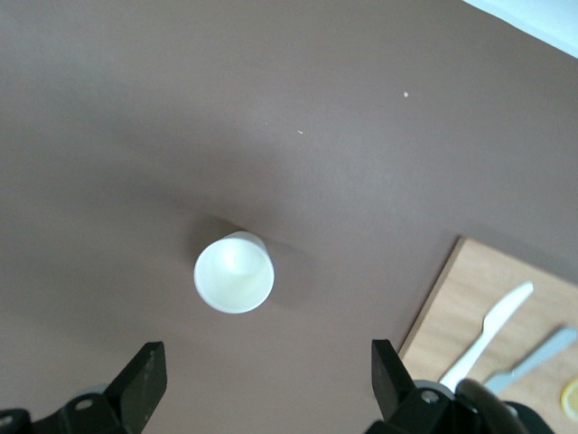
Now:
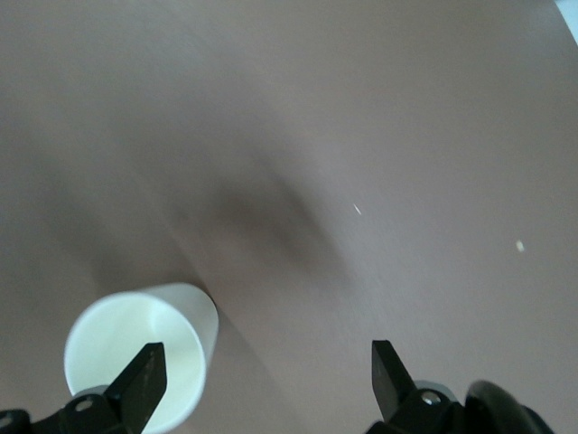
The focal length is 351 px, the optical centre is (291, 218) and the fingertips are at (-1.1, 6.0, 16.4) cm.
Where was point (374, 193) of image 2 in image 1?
[304, 116]
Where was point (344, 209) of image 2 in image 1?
[292, 136]
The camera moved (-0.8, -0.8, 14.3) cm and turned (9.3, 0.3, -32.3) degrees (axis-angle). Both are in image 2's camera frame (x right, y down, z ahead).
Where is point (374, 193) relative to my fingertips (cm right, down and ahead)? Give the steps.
In image 1: (304, 116)
Lens distortion: small
Without the rotation = (304, 116) rotated by (-9.3, -0.3, 32.3) degrees = (337, 194)
Parallax in x = 337 - 374 = -37 px
Pixels from centre = 337 - 291 = 46 px
Depth = (focal length * move right - pixels from centre * move ahead) / parallax = (351 * (-0.8) - 46 * 14.3) / (-37) = (-280.8 - 657.8) / (-37) = -938.6 / (-37) = 25.4 cm
Right of the camera = (x - centre x) * depth / focal length = (374 - 291) * 25.4 / 351 = 6.0 cm
Down from the camera = (y - centre y) * depth / focal length = (193 - 218) * 25.4 / 351 = -1.8 cm
Offset = (right, down, depth) - fingertips = (6.0, -1.8, 25.4) - (-1.1, 6.0, 16.4) = (7.1, -7.8, 9.0) cm
Would the fingertips close on that exact spot? no
